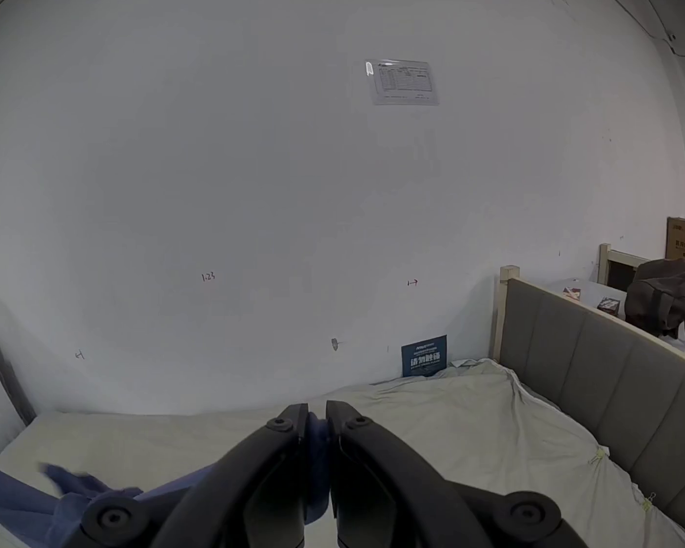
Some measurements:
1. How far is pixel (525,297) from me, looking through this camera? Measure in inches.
That's 28.8 inches.
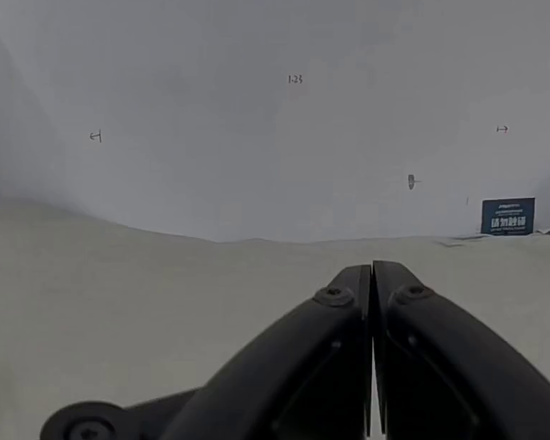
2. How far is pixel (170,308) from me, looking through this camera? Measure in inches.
That's 31.1 inches.
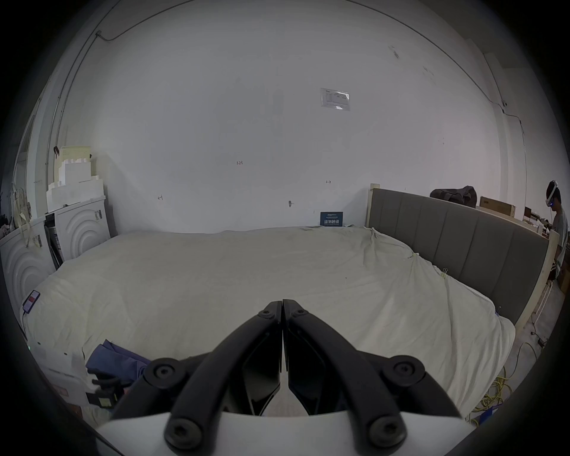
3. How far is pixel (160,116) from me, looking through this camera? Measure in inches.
That's 33.6 inches.
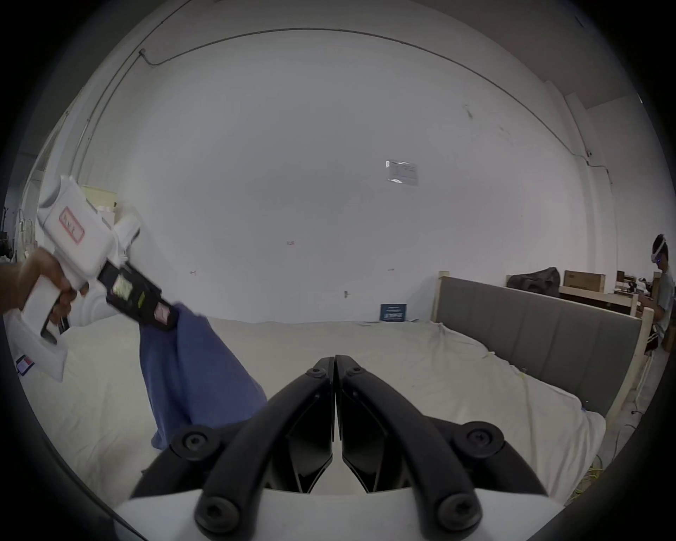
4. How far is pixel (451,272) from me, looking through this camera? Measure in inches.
That's 49.1 inches.
